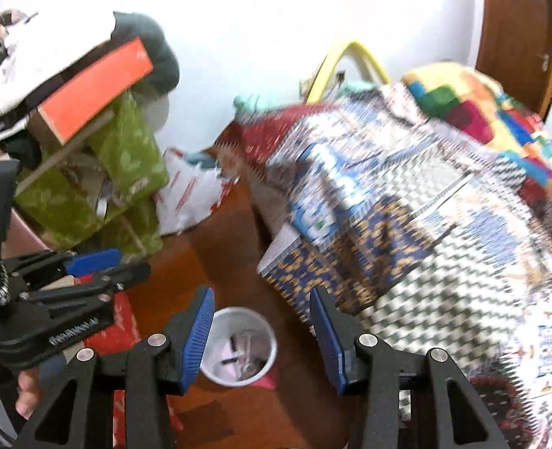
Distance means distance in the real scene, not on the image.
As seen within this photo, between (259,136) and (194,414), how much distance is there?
75.7cm

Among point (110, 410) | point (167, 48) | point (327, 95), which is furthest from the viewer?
point (327, 95)

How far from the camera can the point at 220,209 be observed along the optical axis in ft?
3.268

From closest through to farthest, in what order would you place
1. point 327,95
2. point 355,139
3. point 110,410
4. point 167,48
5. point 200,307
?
point 110,410, point 200,307, point 355,139, point 167,48, point 327,95

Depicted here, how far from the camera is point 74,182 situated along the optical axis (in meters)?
0.453

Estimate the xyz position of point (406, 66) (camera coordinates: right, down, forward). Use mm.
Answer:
(970, -1143, 1353)

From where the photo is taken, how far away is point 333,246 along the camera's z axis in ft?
1.226

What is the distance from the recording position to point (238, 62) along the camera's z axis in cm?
90.4

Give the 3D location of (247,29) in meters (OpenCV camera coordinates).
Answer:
(-0.105, -0.823, 0.806)

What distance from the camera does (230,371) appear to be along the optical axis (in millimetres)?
599

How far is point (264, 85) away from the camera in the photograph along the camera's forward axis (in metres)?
1.049

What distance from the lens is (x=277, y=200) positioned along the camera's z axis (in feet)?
1.533

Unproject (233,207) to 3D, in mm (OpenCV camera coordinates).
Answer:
(-172, -70, 996)

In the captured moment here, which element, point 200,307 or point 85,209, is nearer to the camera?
point 200,307

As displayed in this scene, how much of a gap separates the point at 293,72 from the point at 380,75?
0.595 m

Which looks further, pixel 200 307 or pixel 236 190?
pixel 236 190

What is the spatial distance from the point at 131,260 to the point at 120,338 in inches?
14.02

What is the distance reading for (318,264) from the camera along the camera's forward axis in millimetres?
386

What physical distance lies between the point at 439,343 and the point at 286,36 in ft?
3.996

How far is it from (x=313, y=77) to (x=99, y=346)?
4.623ft

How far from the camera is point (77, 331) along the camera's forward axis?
92mm

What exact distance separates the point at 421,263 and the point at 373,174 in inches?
6.37

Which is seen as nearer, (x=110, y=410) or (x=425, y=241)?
(x=110, y=410)
